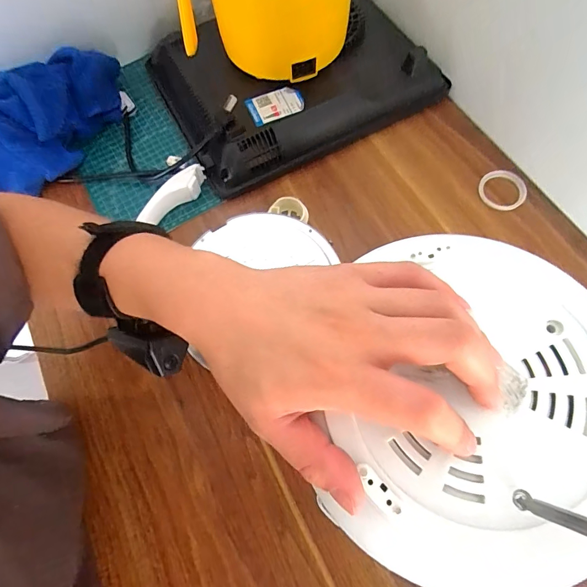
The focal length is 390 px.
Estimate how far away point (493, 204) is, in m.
0.474
